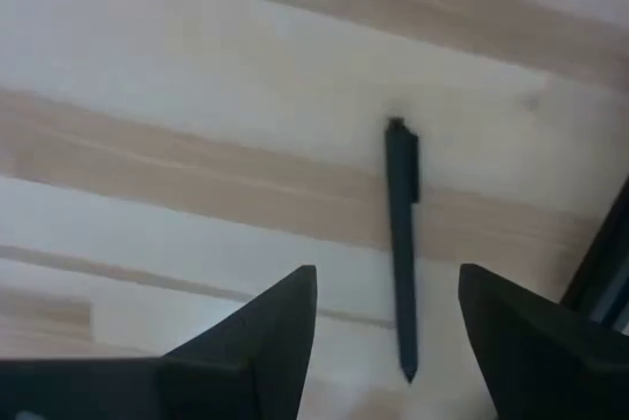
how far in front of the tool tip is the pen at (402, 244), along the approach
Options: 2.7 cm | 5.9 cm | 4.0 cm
5.9 cm
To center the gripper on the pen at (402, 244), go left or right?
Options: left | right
right
